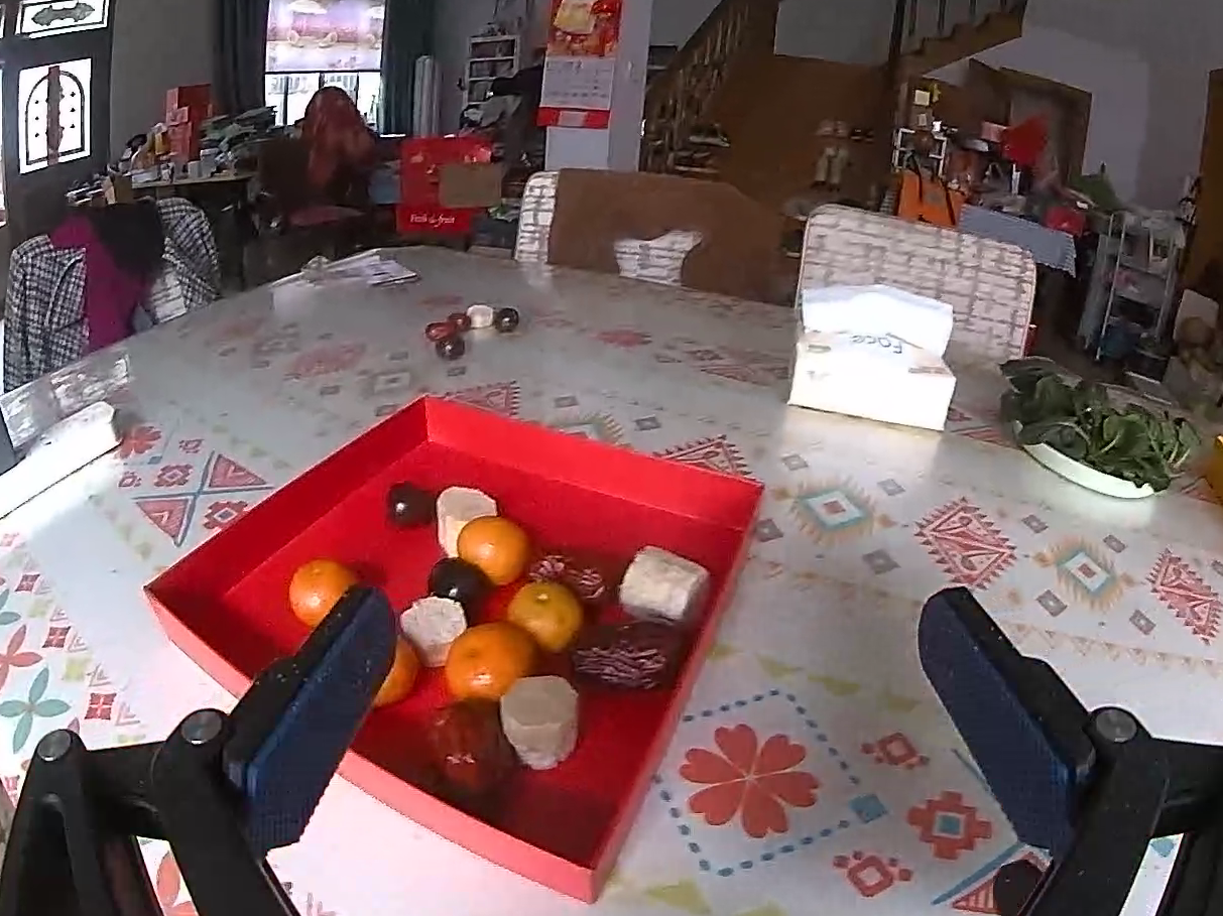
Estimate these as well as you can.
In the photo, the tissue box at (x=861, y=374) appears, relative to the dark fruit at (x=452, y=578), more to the right.
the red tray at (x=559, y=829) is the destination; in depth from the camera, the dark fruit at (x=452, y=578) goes closer
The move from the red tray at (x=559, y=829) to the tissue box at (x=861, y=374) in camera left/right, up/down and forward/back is 199 millimetres to the right, 177 millimetres up and 305 millimetres forward.
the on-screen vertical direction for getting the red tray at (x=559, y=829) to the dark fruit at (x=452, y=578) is up
